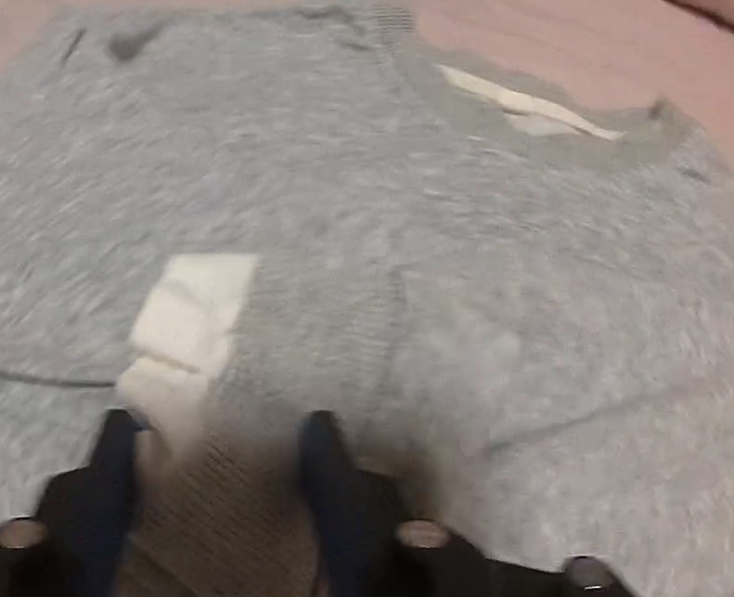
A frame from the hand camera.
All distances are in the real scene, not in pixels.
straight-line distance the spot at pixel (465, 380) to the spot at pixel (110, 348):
9 centimetres
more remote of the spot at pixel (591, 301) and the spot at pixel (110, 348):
The spot at pixel (591, 301)
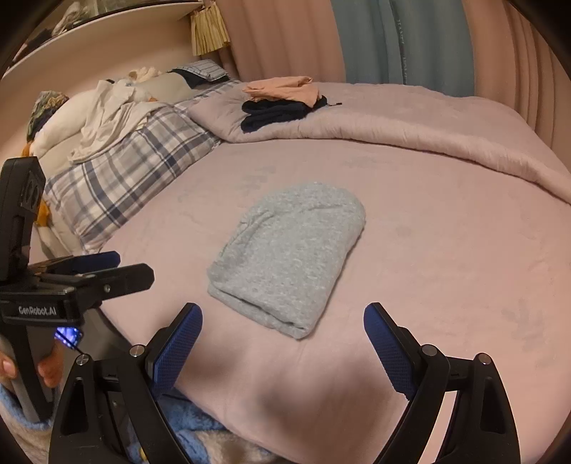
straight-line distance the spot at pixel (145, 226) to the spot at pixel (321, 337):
52 centimetres
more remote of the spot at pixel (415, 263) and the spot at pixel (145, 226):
The spot at pixel (145, 226)
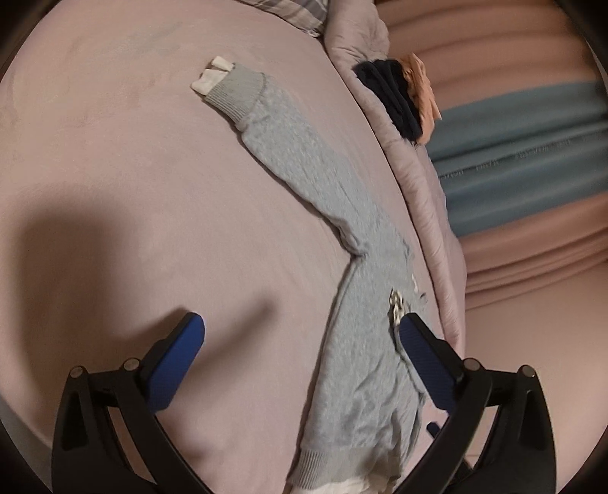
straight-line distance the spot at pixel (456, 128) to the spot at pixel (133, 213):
146 centimetres
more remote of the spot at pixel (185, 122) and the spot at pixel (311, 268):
The spot at pixel (311, 268)
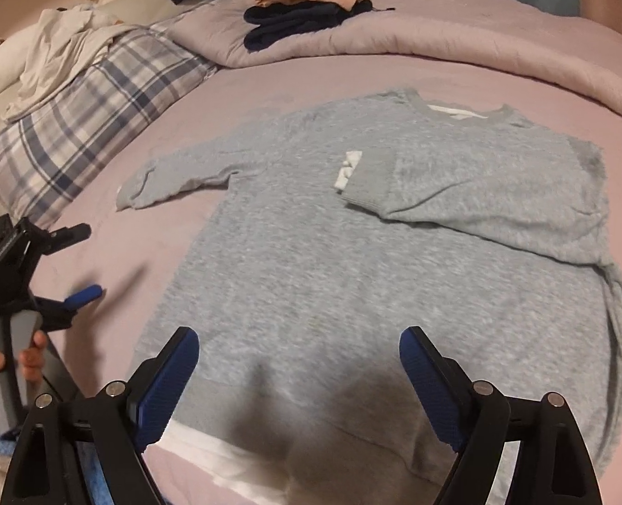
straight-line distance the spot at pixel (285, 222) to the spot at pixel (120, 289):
20 centimetres
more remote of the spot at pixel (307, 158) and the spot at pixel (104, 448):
The spot at pixel (307, 158)
